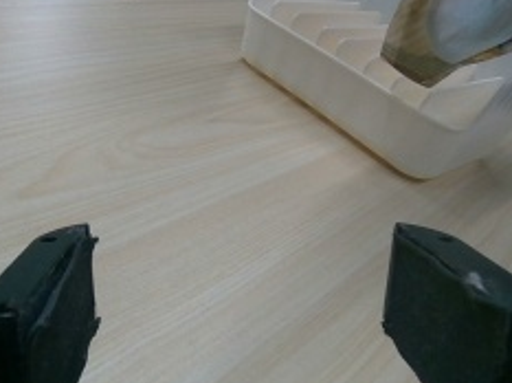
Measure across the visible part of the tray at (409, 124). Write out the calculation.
Physical size ≈ 23.7 cm
Edges: (248, 6), (511, 129)
Size in the image = √((511 − 248)² + (129 − 6)²) = 290 px
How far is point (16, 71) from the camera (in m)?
0.334
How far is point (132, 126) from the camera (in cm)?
31.9
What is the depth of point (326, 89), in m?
0.379
